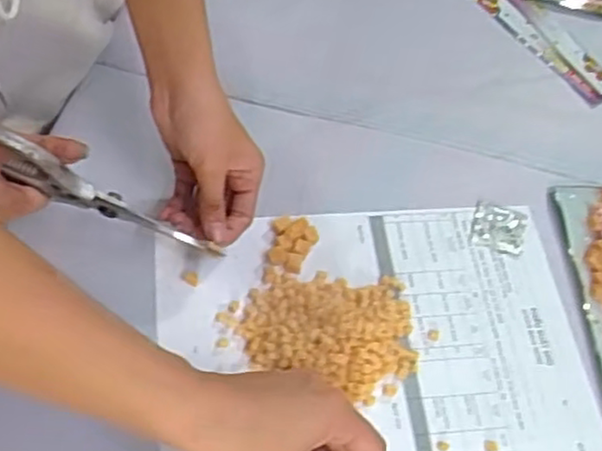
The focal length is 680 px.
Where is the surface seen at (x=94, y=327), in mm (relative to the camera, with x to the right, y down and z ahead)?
(-90, 44, 292)

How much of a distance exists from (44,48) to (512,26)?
0.448 m

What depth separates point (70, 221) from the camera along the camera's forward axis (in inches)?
19.80

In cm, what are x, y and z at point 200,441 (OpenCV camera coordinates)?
(-4.5, 9.6, 29.9)

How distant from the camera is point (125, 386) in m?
0.290

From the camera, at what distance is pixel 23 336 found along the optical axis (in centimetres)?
27.9

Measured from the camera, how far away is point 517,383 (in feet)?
1.582

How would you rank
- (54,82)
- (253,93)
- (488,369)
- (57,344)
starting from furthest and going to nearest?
1. (253,93)
2. (54,82)
3. (488,369)
4. (57,344)

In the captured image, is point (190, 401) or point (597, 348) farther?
point (597, 348)

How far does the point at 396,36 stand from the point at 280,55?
0.117 meters

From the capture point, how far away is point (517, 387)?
1.577ft

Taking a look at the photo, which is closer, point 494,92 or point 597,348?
point 597,348

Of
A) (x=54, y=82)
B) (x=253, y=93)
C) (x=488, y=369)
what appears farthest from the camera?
(x=253, y=93)

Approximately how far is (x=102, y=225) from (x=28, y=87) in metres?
0.120

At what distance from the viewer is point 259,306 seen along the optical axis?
481 millimetres

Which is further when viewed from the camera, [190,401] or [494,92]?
[494,92]

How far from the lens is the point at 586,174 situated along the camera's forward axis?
1.941 feet

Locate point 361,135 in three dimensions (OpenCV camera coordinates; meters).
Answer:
(0.051, -0.076, 0.583)

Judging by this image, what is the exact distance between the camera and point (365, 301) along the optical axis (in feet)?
1.586

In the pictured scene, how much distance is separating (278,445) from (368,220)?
10.11 inches

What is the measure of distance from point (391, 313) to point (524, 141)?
0.713 feet

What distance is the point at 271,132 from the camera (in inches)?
22.49

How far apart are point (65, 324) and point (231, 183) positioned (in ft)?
0.708
